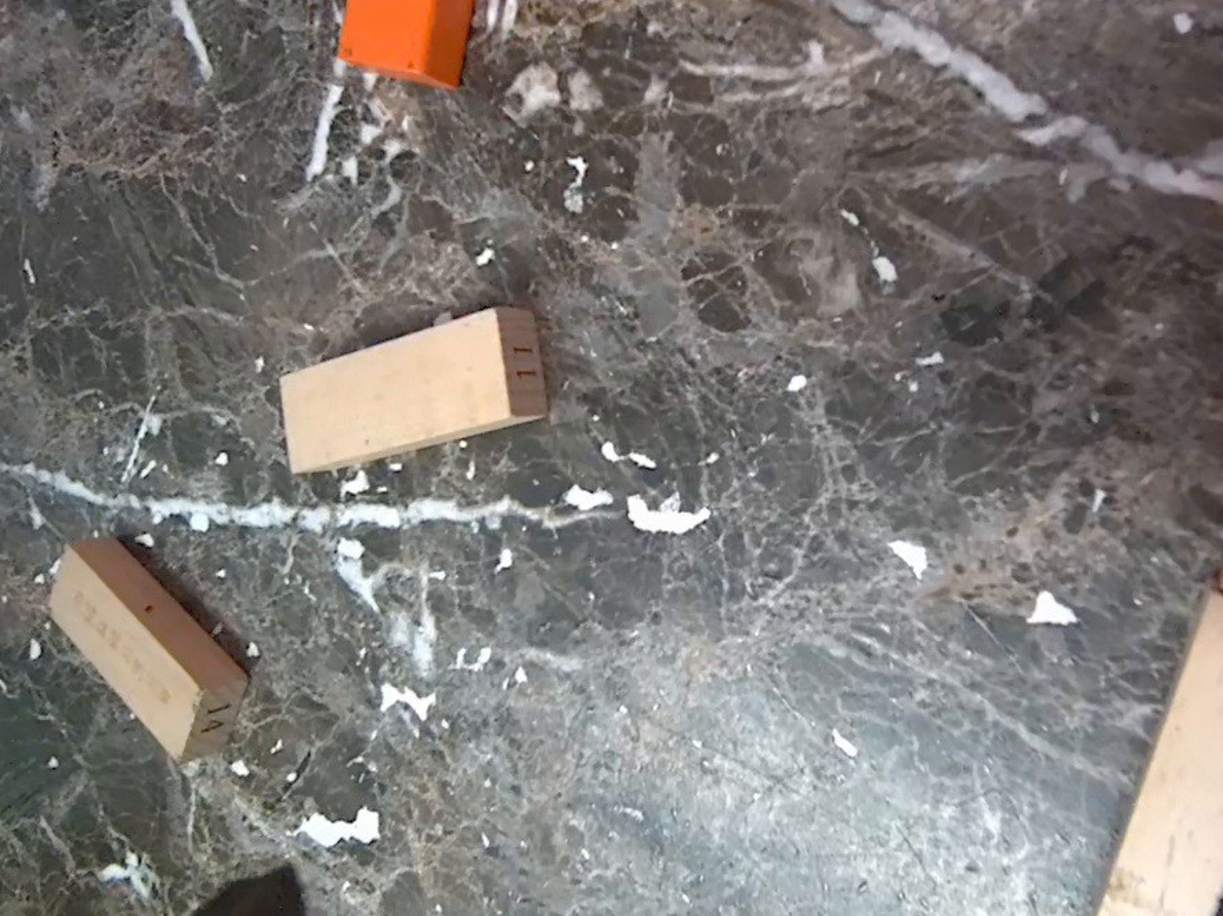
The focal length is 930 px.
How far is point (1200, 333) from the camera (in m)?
0.165
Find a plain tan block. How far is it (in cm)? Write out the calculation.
Location: (444, 383)
Endpoints: (398, 339), (426, 447)
Apparent size = √((426 - 398)² + (447 - 339)²) = 112 px
True size ≈ 2.6 cm
Depth = focal length × true size / apparent size = 930 × 2.6 / 112 = 21.6 cm
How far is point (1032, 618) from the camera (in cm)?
17.8
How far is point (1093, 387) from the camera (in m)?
0.173
